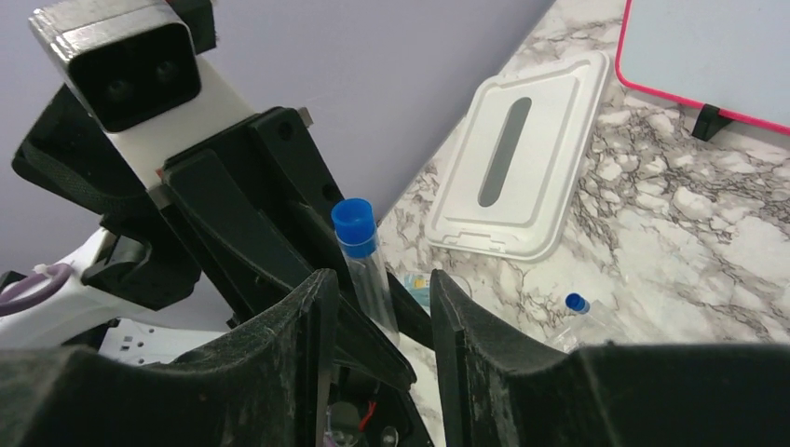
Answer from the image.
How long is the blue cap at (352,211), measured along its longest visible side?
About 2.1cm, I think.
